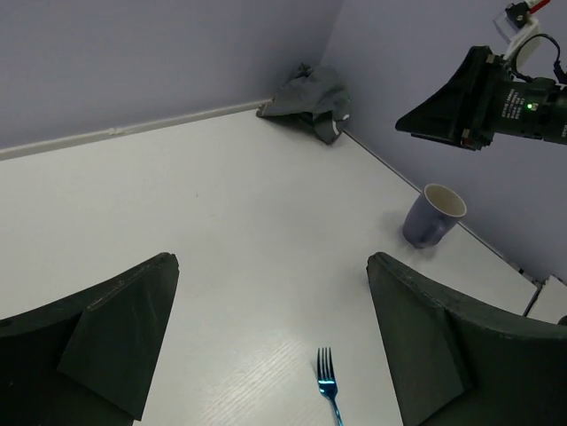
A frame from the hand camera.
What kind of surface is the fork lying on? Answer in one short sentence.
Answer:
It is lying on a smooth white tabletop.
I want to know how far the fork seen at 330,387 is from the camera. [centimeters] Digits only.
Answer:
43.1
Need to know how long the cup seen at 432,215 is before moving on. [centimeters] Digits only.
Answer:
12.3
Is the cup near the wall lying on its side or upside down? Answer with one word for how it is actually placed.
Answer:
Upright
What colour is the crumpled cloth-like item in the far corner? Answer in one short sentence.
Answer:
It is dark grey.
